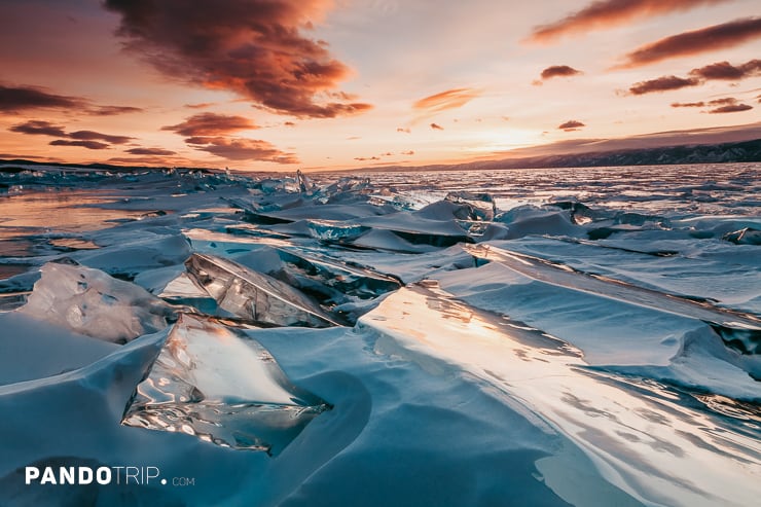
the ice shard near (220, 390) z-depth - 1.37m.
